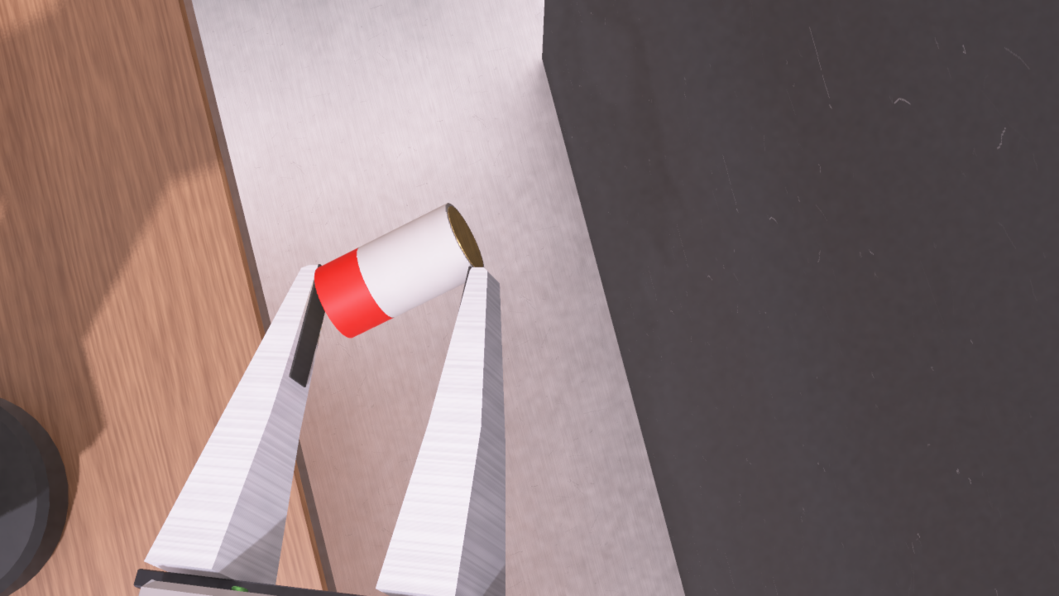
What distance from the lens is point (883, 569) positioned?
0.60 meters

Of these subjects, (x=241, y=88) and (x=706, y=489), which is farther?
(x=241, y=88)

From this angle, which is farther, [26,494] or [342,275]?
[26,494]

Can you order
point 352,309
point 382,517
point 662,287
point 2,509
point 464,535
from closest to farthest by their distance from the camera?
1. point 464,535
2. point 352,309
3. point 2,509
4. point 662,287
5. point 382,517

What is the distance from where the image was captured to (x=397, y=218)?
1645 millimetres

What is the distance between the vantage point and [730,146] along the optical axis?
69.3cm

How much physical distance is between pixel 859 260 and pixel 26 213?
1.242ft

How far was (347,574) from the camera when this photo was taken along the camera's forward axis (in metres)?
1.61

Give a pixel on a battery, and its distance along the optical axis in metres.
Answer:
(397,271), 0.494 metres

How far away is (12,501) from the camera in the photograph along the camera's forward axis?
64.2cm

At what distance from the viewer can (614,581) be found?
1609 millimetres

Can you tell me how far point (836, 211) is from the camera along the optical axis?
52.7 centimetres

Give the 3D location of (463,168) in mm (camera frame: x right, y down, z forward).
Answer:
(-70, -138, 1650)

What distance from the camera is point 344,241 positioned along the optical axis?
5.389 ft

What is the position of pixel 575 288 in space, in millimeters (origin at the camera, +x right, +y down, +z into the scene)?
(49, -10, 1638)

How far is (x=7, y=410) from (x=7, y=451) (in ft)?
0.06

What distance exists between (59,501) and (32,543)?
25mm

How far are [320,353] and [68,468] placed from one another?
95.3cm
